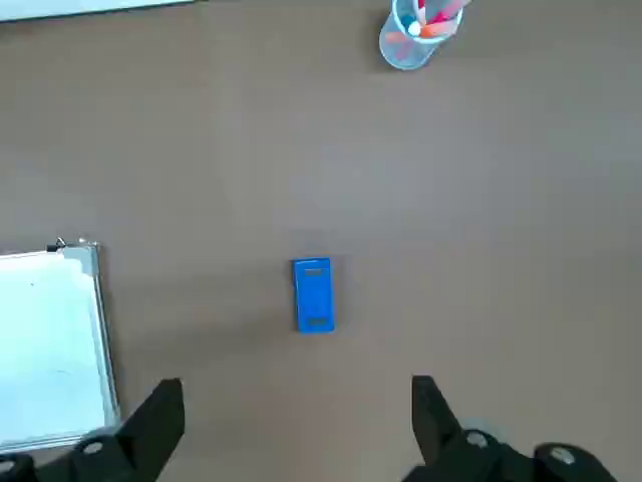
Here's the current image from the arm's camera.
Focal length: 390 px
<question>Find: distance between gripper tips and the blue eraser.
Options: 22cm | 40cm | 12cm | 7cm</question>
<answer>40cm</answer>
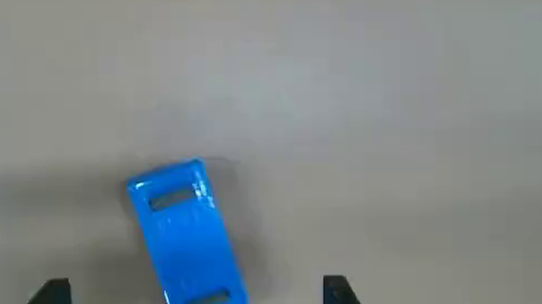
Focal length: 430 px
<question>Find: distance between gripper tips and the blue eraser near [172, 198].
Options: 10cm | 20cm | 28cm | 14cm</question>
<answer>14cm</answer>
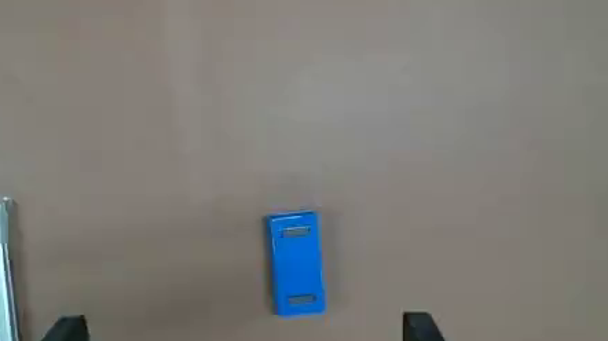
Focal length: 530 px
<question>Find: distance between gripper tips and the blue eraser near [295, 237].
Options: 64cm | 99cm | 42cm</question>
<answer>42cm</answer>
